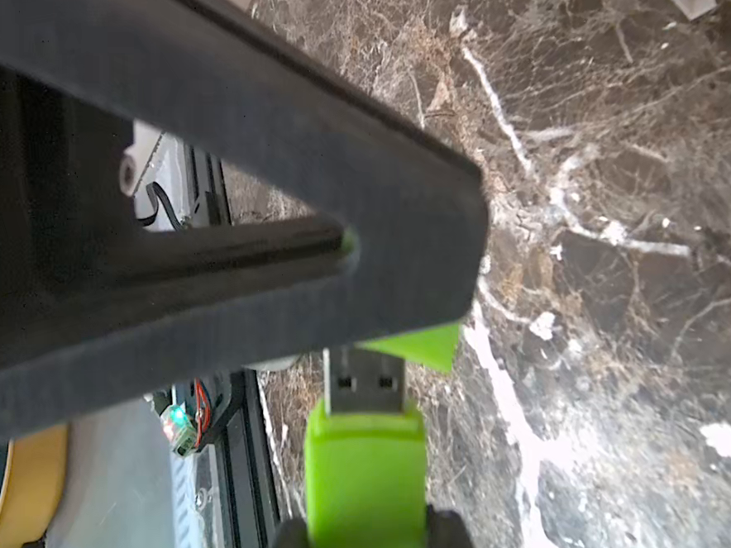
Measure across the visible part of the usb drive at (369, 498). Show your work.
Physical size ≈ 1.8 cm
Opposite edges: (306, 498), (425, 498)
Size in the image = 425 - 306 = 119 px
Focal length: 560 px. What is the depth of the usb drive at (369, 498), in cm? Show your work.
Depth = focal length * physical size / size in the image = 560 * 1.8 / 119 = 8.5 cm
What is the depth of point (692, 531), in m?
0.15
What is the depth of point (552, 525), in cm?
18.0
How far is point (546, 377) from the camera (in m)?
0.19
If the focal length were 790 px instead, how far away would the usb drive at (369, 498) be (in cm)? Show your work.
Depth = focal length * physical size / size in the image = 790 * 1.8 / 119 = 11.9 cm
